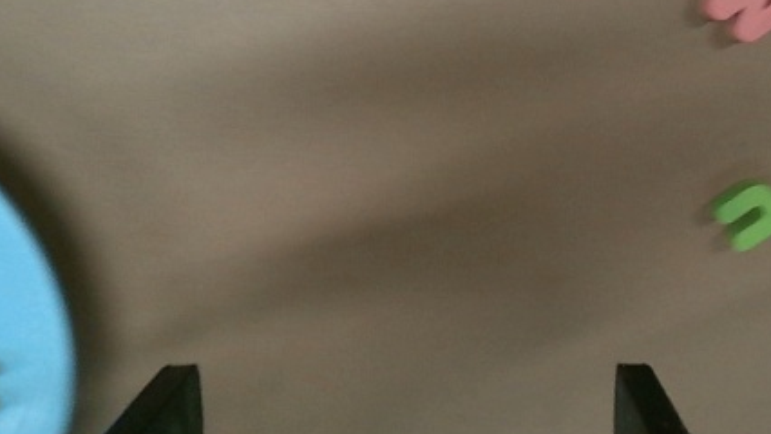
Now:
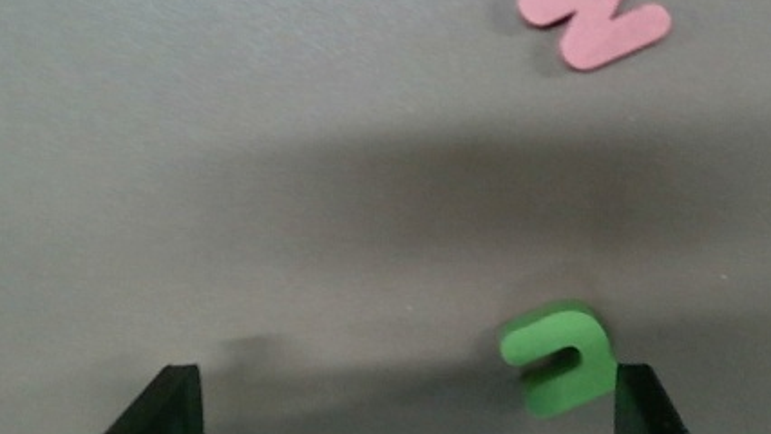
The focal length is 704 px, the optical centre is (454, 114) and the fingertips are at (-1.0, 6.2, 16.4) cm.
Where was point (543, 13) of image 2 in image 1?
[724, 13]
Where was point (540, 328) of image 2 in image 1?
[738, 199]
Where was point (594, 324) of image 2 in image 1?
out of view
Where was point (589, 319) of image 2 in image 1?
[768, 187]
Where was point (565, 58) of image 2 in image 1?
[736, 36]
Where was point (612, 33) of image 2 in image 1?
[765, 17]
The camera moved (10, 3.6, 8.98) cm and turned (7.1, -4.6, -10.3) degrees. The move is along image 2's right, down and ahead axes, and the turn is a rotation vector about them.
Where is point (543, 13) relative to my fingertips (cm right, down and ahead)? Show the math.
Same point in image 1: (724, 13)
Lens distortion: small
Without the rotation = (724, 13) rotated by (-7.1, 4.6, 10.3) degrees = (795, 155)
Parallax in x = 795 - 543 = 252 px
Pixels from centre = 795 - 454 = 341 px
Depth = (focal length × move right - pixels from centre × move ahead) / parallax = (704 × 10 - 341 × 8.98) / 252 = (7040 - 3062.18) / 252 = 3977.82 / 252 = 15.8 cm
Right of the camera = (x - centre x) × depth / focal length = (543 - 454) × 15.8 / 704 = 2.0 cm
Down from the camera = (y - centre y) × depth / focal length = (13 - 114) × 15.8 / 704 = -2.3 cm
From the fingertips = (right, down, depth) - fingertips = (2.0, -2.3, 15.8) - (-1.0, 6.2, 16.4) = (3.0, -8.5, -0.6) cm
Between the fingers? no
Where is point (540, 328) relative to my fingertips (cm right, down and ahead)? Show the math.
Same point in image 1: (738, 199)
Lens distortion: small
Without the rotation = (738, 199) rotated by (-7.1, 4.6, 10.3) degrees = (786, 352)
Parallax in x = 786 - 540 = 246 px
Pixels from centre = 786 - 454 = 332 px
Depth = (focal length × move right - pixels from centre × move ahead) / parallax = (704 × 10 - 332 × 8.98) / 246 = (7040 - 2981.36) / 246 = 4058.64 / 246 = 16.5 cm
Right of the camera = (x - centre x) × depth / focal length = (540 - 454) × 16.5 / 704 = 2.0 cm
Down from the camera = (y - centre y) × depth / focal length = (328 - 114) × 16.5 / 704 = 5.0 cm
From the fingertips = (right, down, depth) - fingertips = (2.0, 5.0, 16.5) - (-1.0, 6.2, 16.4) = (3.0, -1.2, 0.1) cm
Between the fingers? maybe
